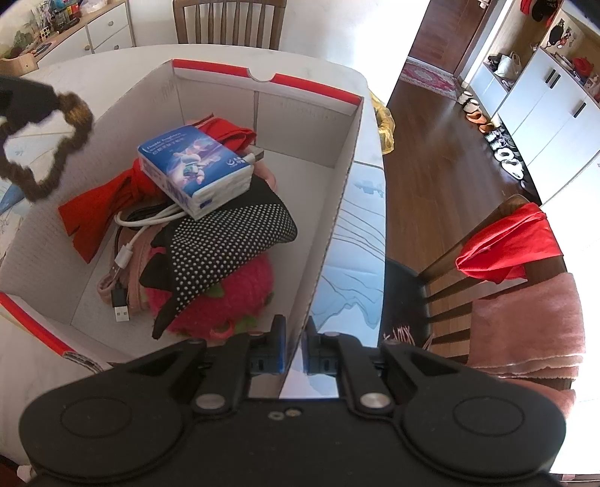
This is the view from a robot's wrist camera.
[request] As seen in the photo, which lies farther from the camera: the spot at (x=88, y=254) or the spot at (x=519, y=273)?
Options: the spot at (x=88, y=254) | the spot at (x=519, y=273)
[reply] the spot at (x=519, y=273)
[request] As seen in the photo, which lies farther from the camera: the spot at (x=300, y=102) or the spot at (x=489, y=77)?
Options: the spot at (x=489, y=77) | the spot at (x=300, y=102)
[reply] the spot at (x=489, y=77)
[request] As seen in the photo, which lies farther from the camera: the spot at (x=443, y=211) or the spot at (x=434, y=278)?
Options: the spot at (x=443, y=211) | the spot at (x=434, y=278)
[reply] the spot at (x=443, y=211)
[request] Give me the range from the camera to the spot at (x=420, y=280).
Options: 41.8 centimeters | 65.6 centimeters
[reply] 65.6 centimeters
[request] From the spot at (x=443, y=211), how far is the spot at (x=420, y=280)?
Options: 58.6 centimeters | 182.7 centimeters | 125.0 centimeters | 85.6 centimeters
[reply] 85.6 centimeters
